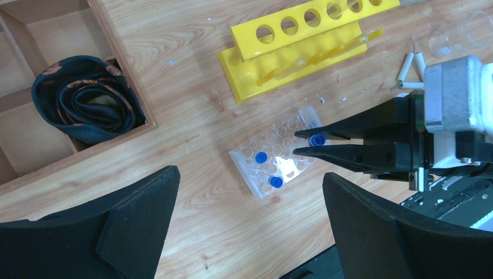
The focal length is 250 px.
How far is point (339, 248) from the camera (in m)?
0.119
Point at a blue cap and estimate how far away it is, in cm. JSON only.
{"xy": [261, 157], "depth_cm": 28.8}
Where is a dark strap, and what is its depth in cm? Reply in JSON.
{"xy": [84, 99], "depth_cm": 27.2}
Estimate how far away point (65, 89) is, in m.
0.252
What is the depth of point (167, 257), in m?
0.343
